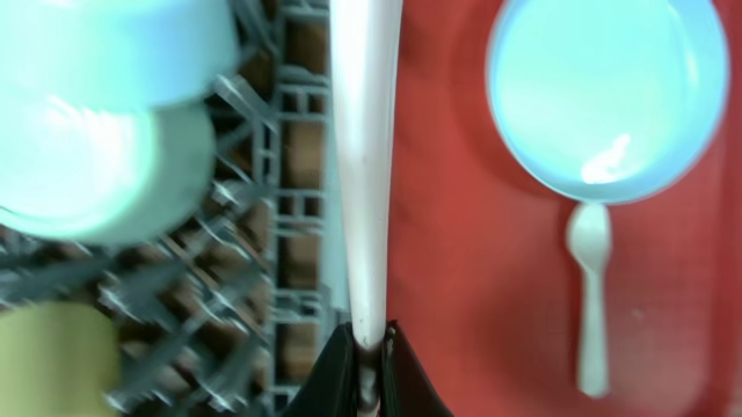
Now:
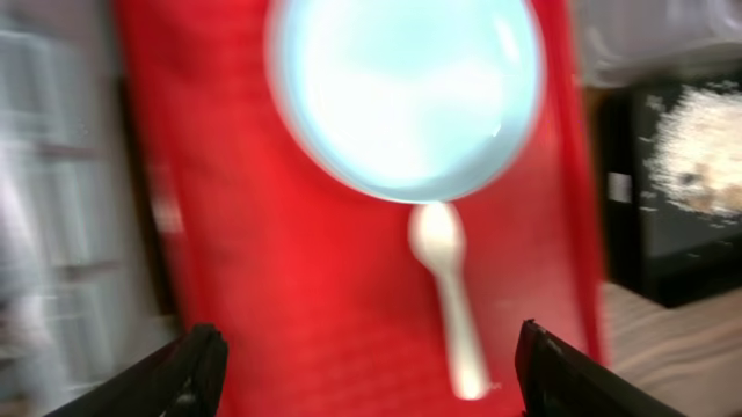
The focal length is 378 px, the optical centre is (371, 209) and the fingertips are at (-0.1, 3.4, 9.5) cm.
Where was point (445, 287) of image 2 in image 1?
[588, 284]
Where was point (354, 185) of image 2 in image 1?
[526, 168]
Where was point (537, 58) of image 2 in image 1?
[724, 78]
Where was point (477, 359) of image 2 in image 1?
[603, 358]
